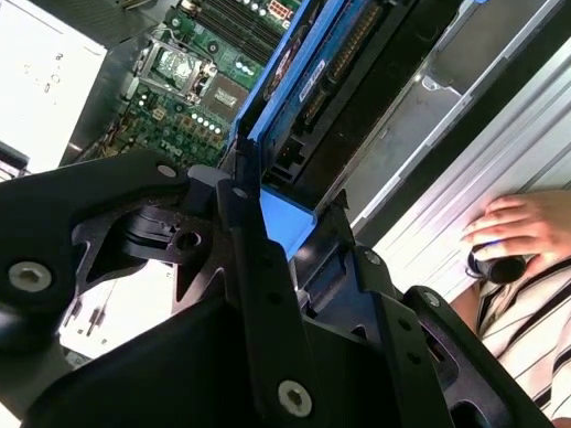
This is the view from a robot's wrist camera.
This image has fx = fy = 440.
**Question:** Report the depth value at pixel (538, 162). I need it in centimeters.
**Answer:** 52.5 centimeters

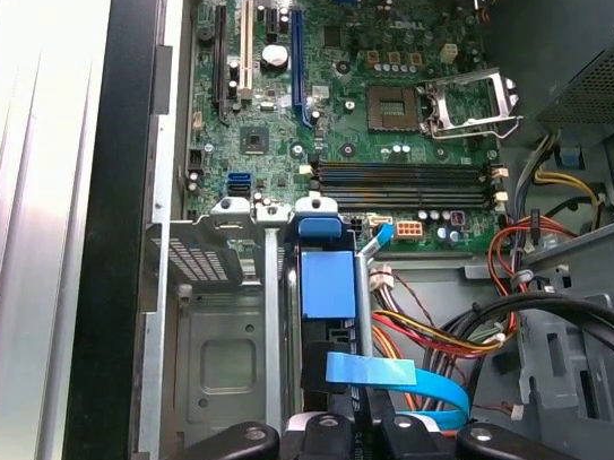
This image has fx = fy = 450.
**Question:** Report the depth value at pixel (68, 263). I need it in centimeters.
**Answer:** 32.8 centimeters

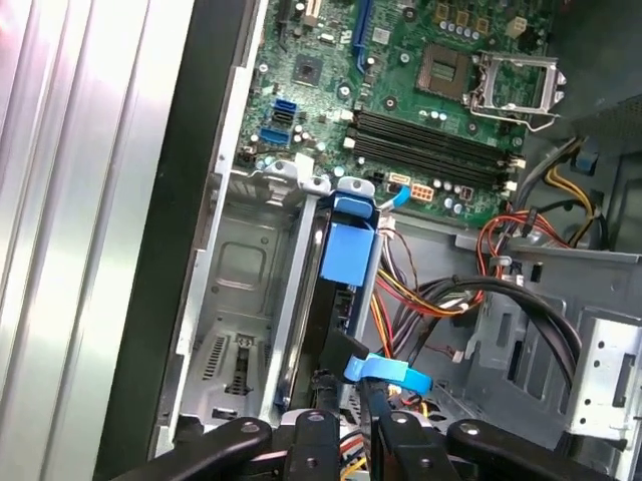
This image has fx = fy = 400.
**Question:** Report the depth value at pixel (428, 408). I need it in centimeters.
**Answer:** 31.2 centimeters

